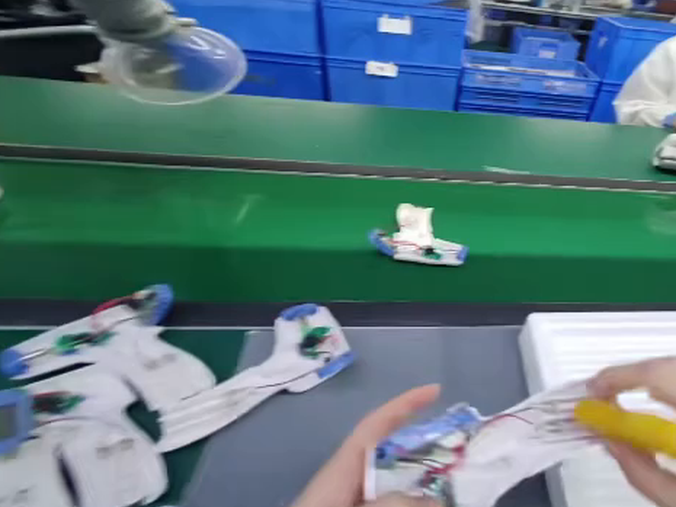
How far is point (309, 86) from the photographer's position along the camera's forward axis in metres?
2.096

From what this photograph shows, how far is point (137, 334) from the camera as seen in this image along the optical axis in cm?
49.1

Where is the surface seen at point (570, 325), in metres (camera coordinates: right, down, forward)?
(0.205, 0.091, 0.385)

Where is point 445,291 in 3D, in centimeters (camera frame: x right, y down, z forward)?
(13.9, 6.8, 59.8)

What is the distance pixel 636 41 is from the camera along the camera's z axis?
1.484m

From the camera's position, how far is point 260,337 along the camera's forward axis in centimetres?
47.5

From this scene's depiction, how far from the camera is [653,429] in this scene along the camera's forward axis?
0.180m

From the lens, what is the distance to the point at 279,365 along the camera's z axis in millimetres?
448

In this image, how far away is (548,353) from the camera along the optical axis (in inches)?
15.18

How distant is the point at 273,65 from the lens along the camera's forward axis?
6.772 ft

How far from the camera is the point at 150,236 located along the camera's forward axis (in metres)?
1.128
